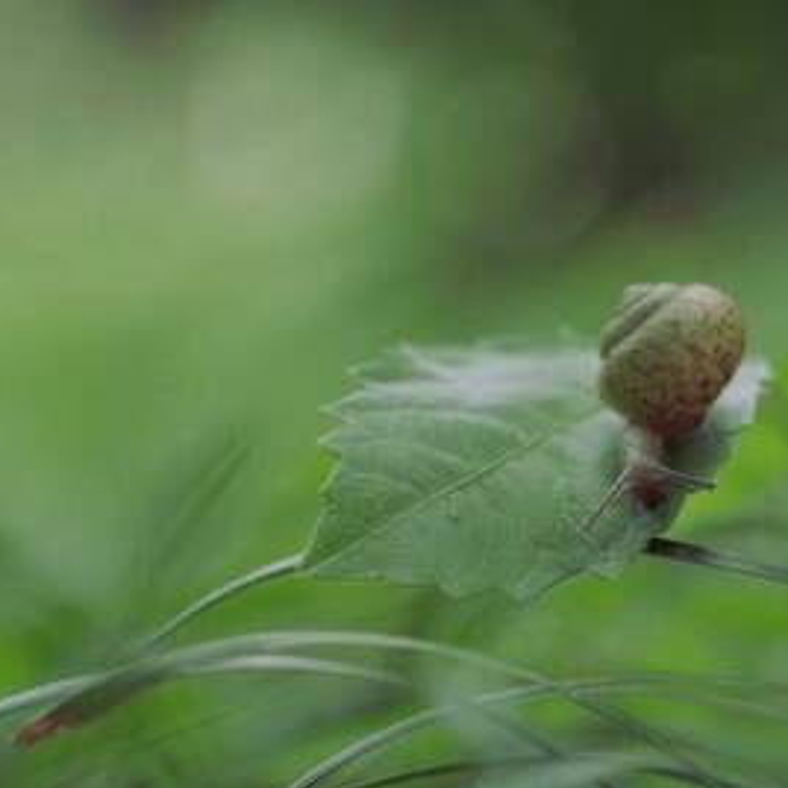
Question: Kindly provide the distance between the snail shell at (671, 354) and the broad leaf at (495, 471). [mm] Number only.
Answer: 19

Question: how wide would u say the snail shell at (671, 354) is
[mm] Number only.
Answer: 12

